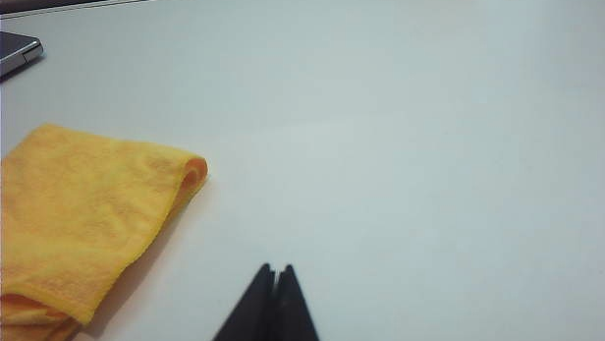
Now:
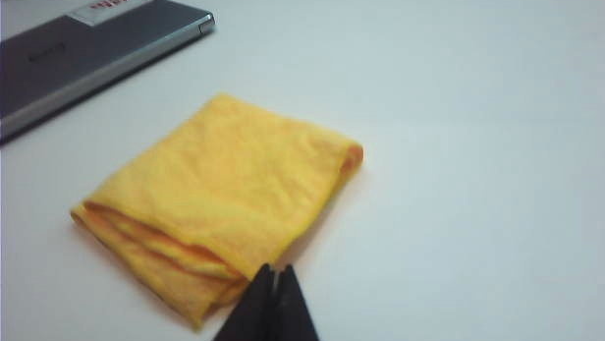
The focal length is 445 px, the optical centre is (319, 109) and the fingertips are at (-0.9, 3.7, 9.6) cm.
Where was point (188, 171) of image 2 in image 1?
[3, 215]
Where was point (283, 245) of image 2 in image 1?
[114, 274]
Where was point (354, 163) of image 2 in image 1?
[197, 177]
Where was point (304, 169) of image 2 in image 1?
[141, 191]
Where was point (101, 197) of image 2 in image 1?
out of view
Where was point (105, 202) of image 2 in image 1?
out of view
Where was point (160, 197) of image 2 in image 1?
out of view
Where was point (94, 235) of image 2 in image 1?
out of view
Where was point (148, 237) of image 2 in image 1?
out of view
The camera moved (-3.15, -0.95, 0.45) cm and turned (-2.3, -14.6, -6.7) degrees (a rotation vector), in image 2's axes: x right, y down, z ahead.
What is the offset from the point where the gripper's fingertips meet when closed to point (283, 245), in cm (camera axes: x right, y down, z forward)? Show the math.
In image 1: (114, 274)
Lens distortion: small
Corrected for the turn = (114, 274) rotated by (2.3, 14.6, 6.7) degrees = (226, 225)
Parallax in x = 226 - 283 = -57 px
Pixels from centre = 226 - 319 = -93 px
Depth = (focal length * move right - pixels from centre * move ahead) / parallax = (445 * (-3.15) - (-93) * 0.45) / (-57) = (-1401.75 - (-41.85)) / (-57) = -1359.9 / (-57) = 23.9 cm
Right of the camera = (x - centre x) * depth / focal length = (283 - 319) * 23.9 / 445 = -1.9 cm
Down from the camera = (y - centre y) * depth / focal length = (245 - 109) * 23.9 / 445 = 7.3 cm
From the fingertips = (right, down, depth) - fingertips = (-1.9, 7.3, 23.9) - (-0.9, 3.7, 9.6) = (-1.0, 3.6, 14.3) cm
Between the fingers? no
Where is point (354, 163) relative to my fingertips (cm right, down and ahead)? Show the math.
In image 1: (197, 177)
Lens distortion: small
Corrected for the turn = (197, 177) rotated by (2.3, 14.6, 6.7) degrees = (308, 149)
Parallax in x = 308 - 354 = -46 px
Pixels from centre = 308 - 319 = -11 px
Depth = (focal length * move right - pixels from centre * move ahead) / parallax = (445 * (-3.15) - (-11) * 0.45) / (-46) = (-1401.75 - (-4.95)) / (-46) = -1396.8 / (-46) = 30.4 cm
Right of the camera = (x - centre x) * depth / focal length = (354 - 319) * 30.4 / 445 = 2.4 cm
Down from the camera = (y - centre y) * depth / focal length = (163 - 109) * 30.4 / 445 = 3.7 cm
From the fingertips = (right, down, depth) - fingertips = (2.4, 3.7, 30.4) - (-0.9, 3.7, 9.6) = (3.3, 0.0, 20.8) cm
Between the fingers? no
